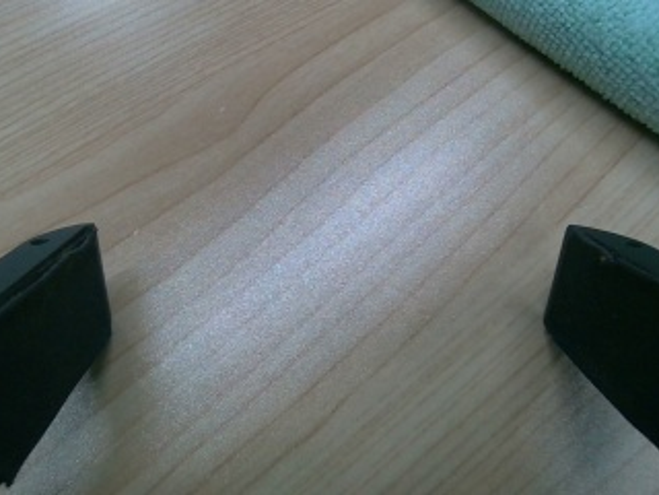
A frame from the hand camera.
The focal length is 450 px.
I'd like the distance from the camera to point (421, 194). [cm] About 11.1 cm.
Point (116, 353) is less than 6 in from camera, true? Yes.
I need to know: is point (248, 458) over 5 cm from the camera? Yes.
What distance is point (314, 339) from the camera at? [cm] About 9.6 cm.
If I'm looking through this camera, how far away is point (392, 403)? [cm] About 9.3 cm.
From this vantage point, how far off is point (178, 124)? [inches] About 4.5 in.
